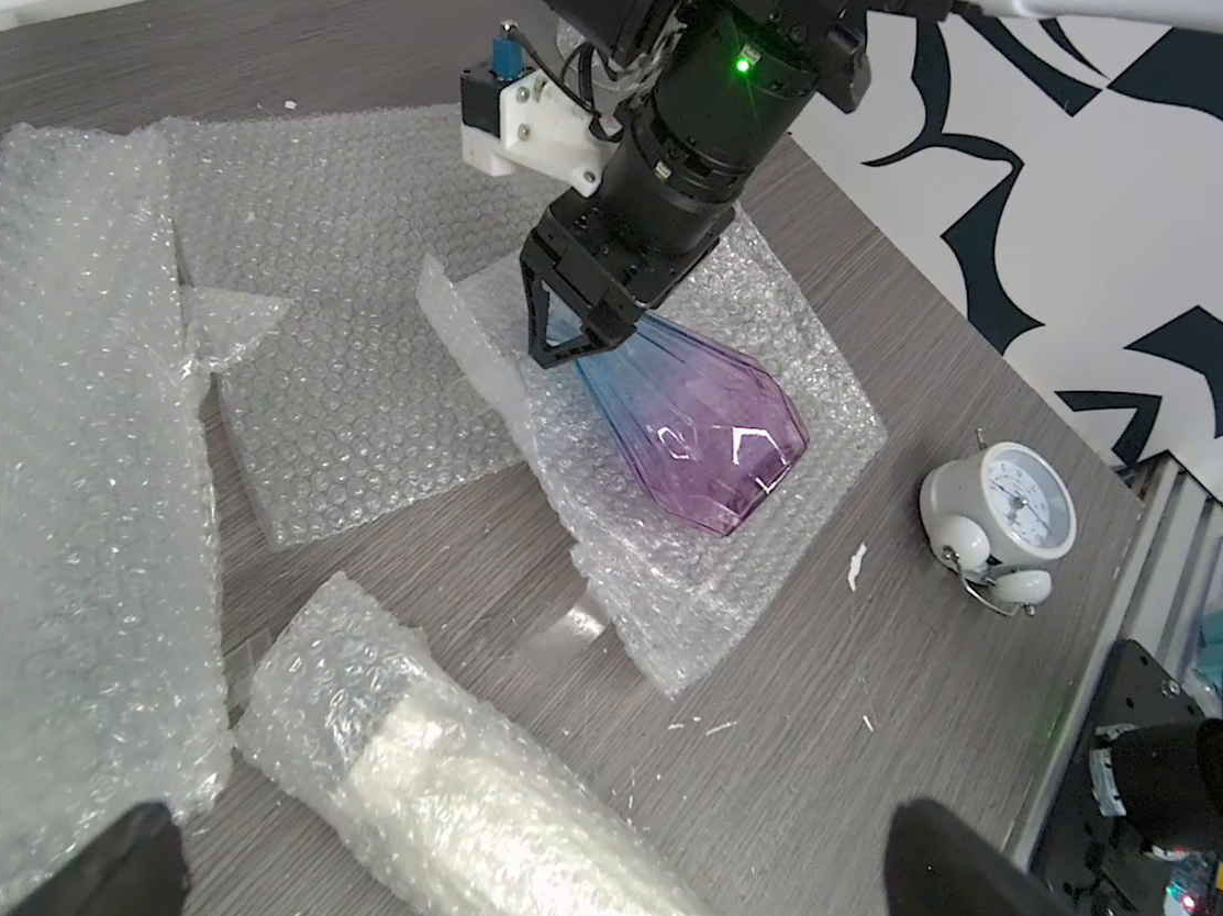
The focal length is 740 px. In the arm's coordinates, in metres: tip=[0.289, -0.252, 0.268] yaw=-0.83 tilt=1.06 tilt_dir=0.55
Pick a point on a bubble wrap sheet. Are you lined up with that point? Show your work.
Bubble wrap sheet: pixel (454, 806)
Spot straight below the gripper: (326, 898)
Offset right in the image ≈ 0.036 m
Offset up in the image ≈ 0.026 m
Image right, in the arm's axes = (cos(yaw), sin(yaw)) = (cos(-0.83), sin(-0.83)) = (0.675, -0.738)
Image up, in the arm's axes = (-sin(yaw), cos(yaw)) = (0.738, 0.675)
Move = offset right * image right + offset up * image up = 0.036 * (0.675, -0.738) + 0.026 * (0.738, 0.675) = (0.043, -0.009) m
New position = tip + move = (0.289, -0.252) + (0.043, -0.009) = (0.332, -0.261) m
Distance to move = sqrt(0.043^2 + (-0.009)^2) = 0.044 m
Lined up (within 0.02 m)? 0.044 >= 0.02, so no
